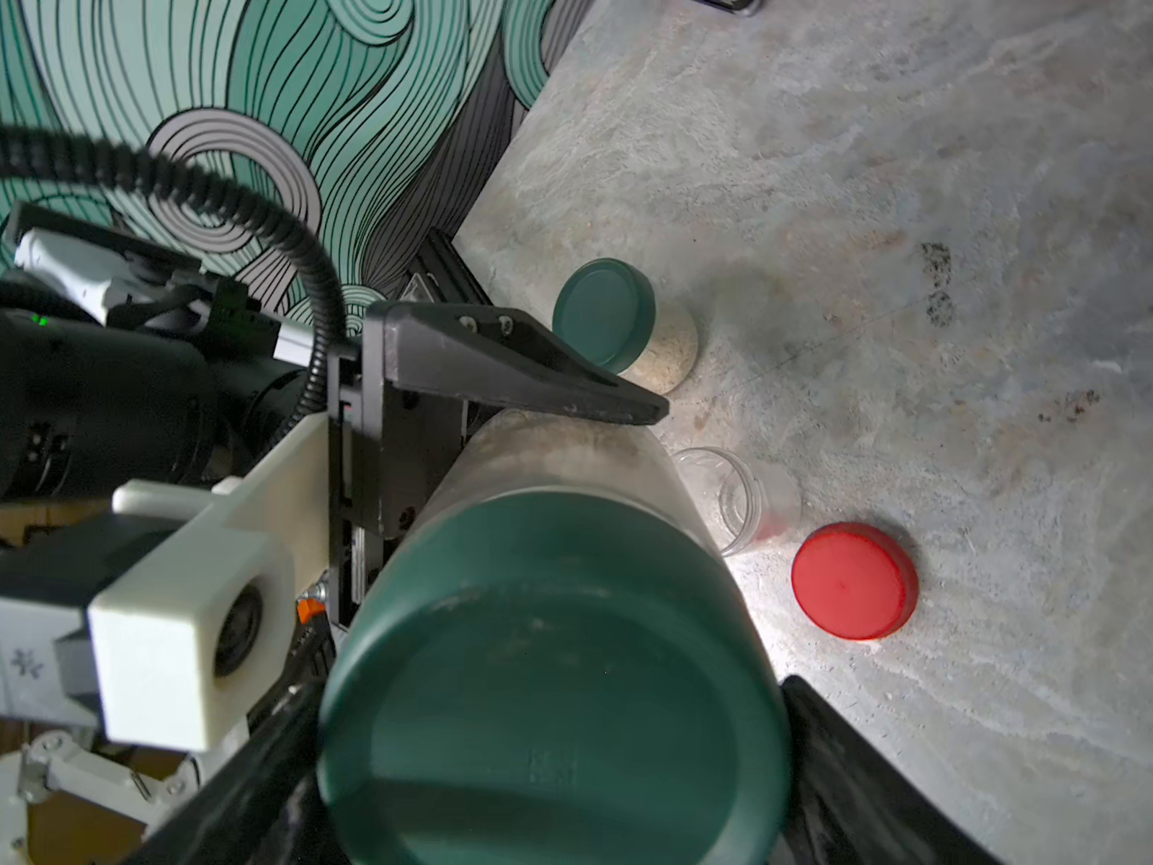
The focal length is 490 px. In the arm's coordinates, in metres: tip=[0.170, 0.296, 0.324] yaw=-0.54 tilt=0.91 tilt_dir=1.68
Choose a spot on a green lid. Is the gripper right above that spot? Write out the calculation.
Green lid: at (555, 716)
Going straight down, the gripper lands at: (548, 704)
Gap right in the image ≈ 0.018 m
Gap up in the image ≈ 0.006 m (measured in the arm's xy plane; from this camera angle, the point appears below the landing spot)
Image right, in the arm's axes = (cos(yaw), sin(yaw)) = (cos(-0.54), sin(-0.54)) = (0.858, -0.514)
Image up, in the arm's axes = (-sin(yaw), cos(yaw)) = (0.514, 0.858)
Move = gap right × image right + gap up × image up = 0.018 × (0.858, -0.514) + 0.006 × (0.514, 0.858) = (0.019, -0.004) m
Target = tip + move = (0.170, 0.296) + (0.019, -0.004) = (0.189, 0.292) m
Length of the move = √(0.019² + (-0.004)²) = 0.019 m
Lined up (within 0.02 m)? 0.019 < 0.02, so yes
